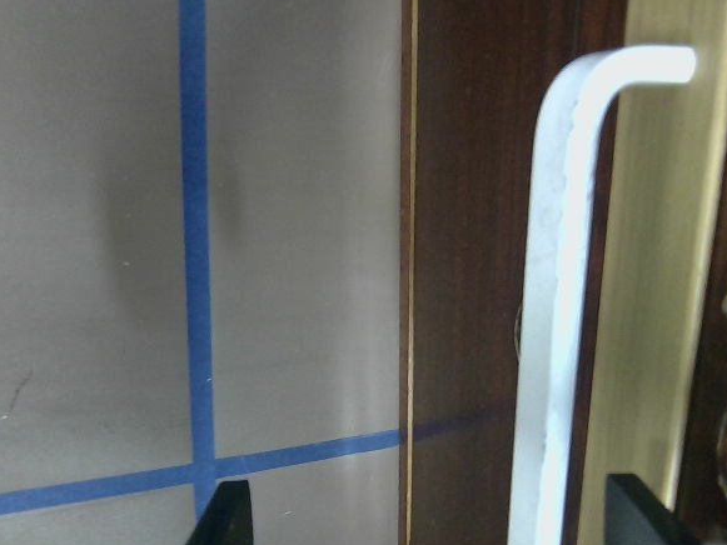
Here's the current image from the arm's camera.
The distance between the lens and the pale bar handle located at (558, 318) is 13 centimetres.
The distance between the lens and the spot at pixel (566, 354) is 13 centimetres.
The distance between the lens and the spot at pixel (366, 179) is 28 centimetres.
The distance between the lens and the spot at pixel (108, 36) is 23 centimetres.
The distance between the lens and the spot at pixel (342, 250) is 28 centimetres.
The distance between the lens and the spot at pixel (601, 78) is 12 centimetres.
